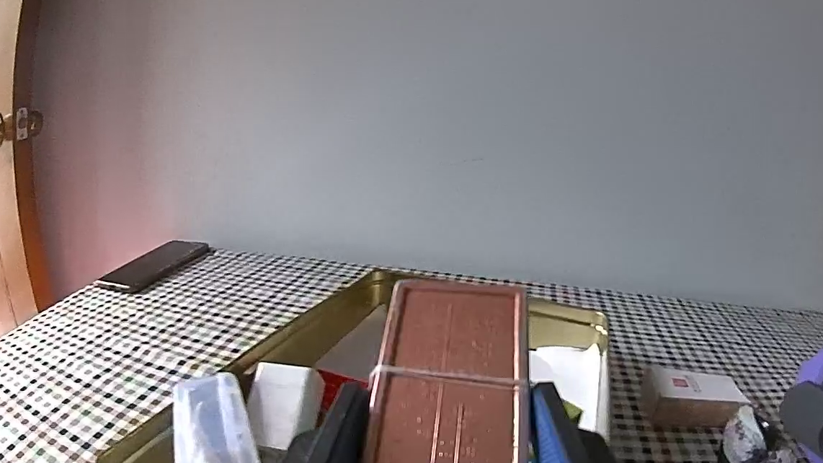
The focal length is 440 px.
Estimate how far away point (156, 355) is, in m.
0.29
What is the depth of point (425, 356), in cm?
11.9
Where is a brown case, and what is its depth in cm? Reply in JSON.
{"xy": [446, 442], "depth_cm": 10.3}
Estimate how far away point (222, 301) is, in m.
0.39
